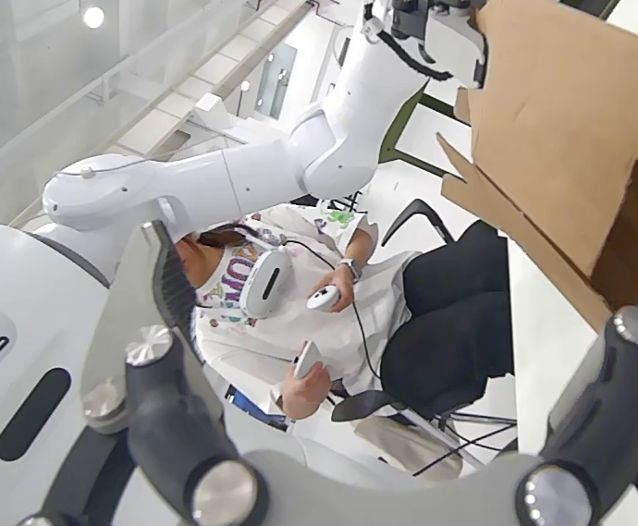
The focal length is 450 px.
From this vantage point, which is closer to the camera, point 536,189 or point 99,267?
point 536,189

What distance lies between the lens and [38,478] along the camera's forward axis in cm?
37.2

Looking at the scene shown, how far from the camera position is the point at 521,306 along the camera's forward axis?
1.595ft

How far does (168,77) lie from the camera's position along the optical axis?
5.864m

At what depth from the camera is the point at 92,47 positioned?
4828 mm

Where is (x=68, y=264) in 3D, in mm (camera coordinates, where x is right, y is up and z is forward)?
(-226, 1, 452)

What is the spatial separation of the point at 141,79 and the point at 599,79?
626.4 cm

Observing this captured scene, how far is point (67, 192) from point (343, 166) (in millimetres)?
301

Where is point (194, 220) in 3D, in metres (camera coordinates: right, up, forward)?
(-0.149, 0.055, 0.574)

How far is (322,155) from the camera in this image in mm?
522

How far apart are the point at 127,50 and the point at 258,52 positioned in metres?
1.647

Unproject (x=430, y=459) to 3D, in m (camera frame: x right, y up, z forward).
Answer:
(0.250, -0.445, 1.037)

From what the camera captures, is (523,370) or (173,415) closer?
(173,415)

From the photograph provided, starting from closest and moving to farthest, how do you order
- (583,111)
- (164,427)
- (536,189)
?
(164,427), (583,111), (536,189)

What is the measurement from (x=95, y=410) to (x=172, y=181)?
495 mm

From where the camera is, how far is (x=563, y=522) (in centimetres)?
5.5

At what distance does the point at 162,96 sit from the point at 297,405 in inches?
224.18

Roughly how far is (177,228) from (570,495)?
22.37 inches

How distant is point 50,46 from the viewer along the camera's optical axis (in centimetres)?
448.2

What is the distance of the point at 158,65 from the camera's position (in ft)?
18.413

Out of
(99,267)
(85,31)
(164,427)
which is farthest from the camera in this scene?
(85,31)

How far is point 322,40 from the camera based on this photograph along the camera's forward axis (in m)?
5.966

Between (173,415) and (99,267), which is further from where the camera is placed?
(99,267)
